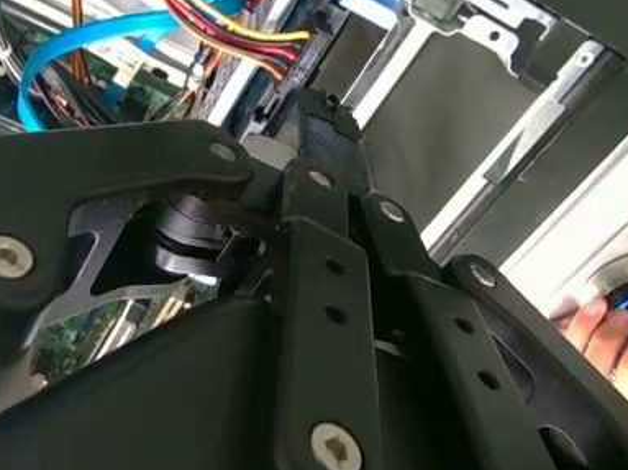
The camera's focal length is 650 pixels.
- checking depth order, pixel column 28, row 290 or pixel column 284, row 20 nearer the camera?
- pixel column 28, row 290
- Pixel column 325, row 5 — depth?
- 7 inches
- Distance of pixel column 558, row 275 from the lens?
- 18 inches
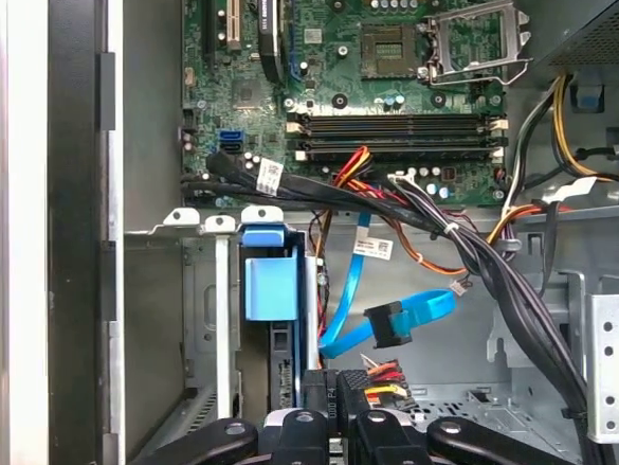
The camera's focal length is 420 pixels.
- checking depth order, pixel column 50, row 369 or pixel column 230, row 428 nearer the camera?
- pixel column 230, row 428
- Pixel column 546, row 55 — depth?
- 11 inches
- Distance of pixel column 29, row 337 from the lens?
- 13 inches
